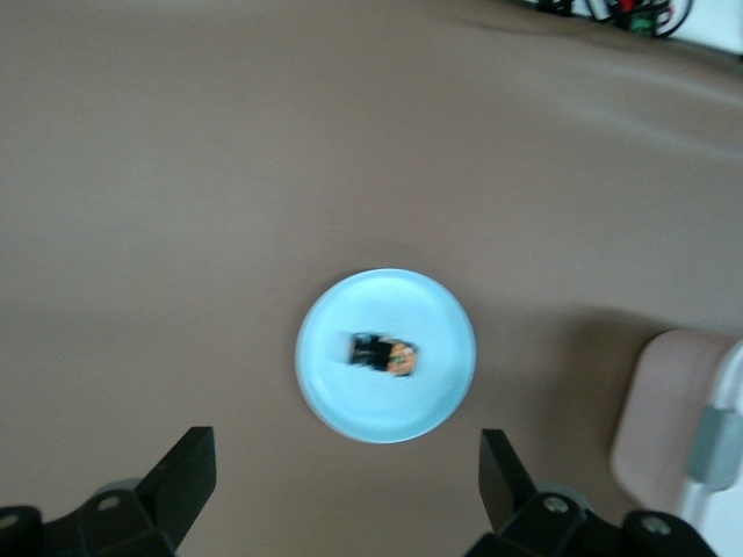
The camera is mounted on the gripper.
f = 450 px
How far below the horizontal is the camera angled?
~85 degrees
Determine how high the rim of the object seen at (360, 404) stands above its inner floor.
~1.3 centimetres
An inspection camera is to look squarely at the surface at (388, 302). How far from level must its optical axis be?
~87 degrees
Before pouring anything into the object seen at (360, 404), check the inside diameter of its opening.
~17.8 centimetres
